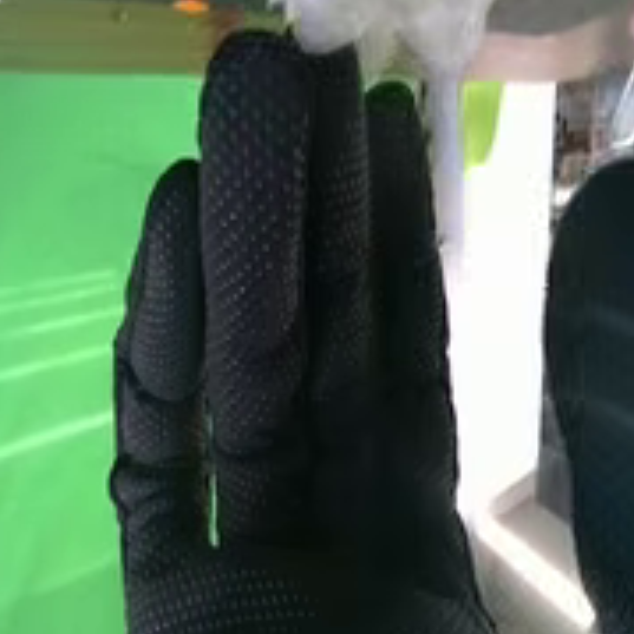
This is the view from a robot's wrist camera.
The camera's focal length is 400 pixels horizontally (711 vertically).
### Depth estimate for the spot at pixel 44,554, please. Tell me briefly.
Approximately 100.3 cm.

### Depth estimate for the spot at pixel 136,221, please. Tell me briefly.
Approximately 97.9 cm.

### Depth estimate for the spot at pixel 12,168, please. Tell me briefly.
Approximately 85.0 cm.

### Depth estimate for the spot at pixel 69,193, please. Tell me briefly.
Approximately 90.0 cm.

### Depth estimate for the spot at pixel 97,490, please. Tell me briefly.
Approximately 104.2 cm.

